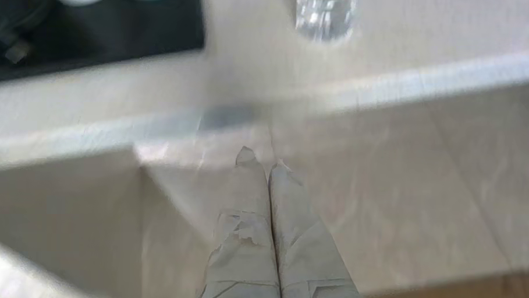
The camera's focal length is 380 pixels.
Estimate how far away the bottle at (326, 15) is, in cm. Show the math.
Physical size: about 6.2 cm
Edges: (295, 15), (354, 15)
Size in the image = 354 - 295 = 59 px
Distance from the camera = focal length * physical size / size in the image = 380 * 6.2 / 59 = 39.9 cm
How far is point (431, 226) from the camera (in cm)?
114.3
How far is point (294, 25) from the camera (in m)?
0.399
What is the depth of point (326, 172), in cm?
124.4
